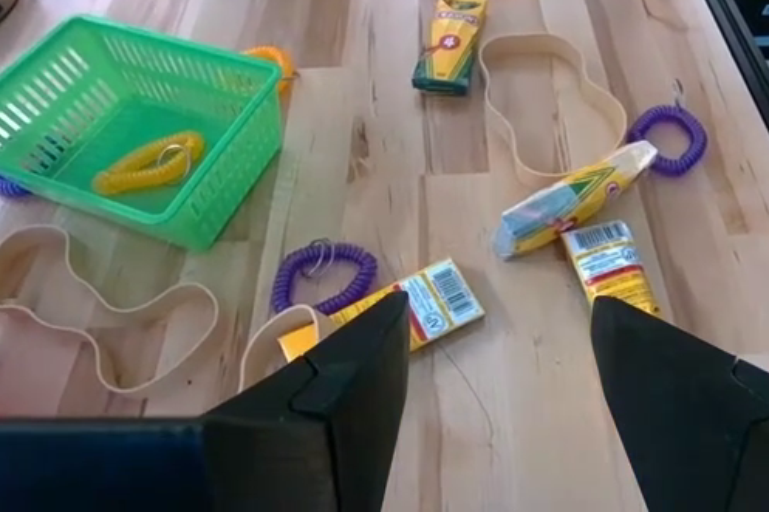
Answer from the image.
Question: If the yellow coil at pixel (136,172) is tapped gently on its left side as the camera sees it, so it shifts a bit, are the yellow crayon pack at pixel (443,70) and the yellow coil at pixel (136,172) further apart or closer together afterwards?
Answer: closer together

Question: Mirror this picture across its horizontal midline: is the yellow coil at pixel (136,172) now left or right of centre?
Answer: left

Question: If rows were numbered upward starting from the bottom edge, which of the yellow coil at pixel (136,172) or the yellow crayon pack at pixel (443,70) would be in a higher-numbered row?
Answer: the yellow crayon pack

